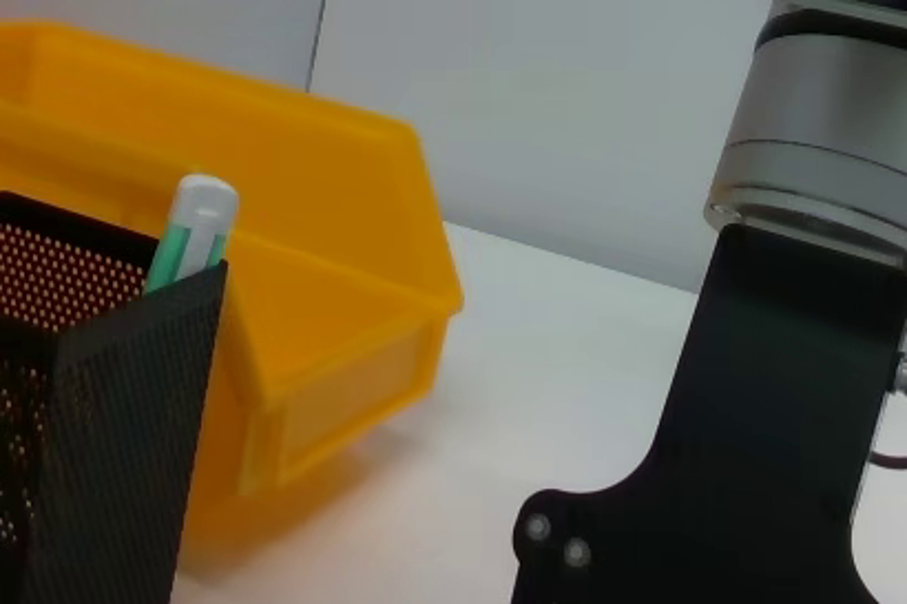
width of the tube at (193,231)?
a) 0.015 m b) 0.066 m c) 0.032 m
a
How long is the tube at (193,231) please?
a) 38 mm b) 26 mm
b
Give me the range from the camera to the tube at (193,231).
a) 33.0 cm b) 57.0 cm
a
